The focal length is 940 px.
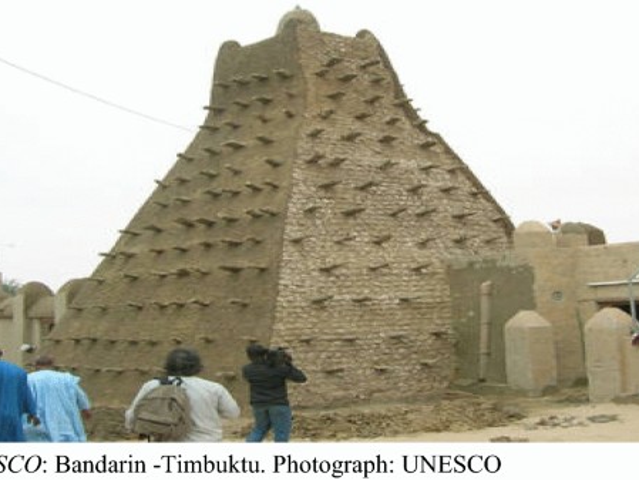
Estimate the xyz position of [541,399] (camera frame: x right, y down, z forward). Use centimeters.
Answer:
(359, 258, 1515)

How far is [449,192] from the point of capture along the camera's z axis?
18.9 m

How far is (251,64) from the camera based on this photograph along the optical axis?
19969mm

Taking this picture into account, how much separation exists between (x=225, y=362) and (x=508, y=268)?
17.1ft

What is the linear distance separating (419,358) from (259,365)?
7.35 m

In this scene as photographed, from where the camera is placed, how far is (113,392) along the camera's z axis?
1681 centimetres

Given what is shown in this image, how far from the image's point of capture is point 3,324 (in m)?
26.2

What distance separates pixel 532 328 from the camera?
15.3 meters

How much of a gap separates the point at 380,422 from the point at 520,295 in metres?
3.83

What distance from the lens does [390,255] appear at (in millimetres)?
16893

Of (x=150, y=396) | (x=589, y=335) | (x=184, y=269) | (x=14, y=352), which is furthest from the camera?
(x=14, y=352)

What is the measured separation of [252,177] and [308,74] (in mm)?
2541

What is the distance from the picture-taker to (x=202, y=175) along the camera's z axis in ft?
62.7

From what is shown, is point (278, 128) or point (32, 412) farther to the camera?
point (278, 128)

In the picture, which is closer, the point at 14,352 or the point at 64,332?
the point at 64,332

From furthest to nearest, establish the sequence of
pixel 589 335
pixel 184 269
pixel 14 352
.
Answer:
pixel 14 352 > pixel 184 269 > pixel 589 335

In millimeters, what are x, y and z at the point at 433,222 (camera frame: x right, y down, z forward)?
(2188, -329, 18041)

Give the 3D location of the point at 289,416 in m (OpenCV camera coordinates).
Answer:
(-0.30, 1.80, 9.63)

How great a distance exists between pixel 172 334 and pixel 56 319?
7.53 m

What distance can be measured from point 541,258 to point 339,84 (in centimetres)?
572

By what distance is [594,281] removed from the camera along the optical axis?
16.0 metres

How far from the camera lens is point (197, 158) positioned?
781 inches

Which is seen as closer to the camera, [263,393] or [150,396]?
[150,396]
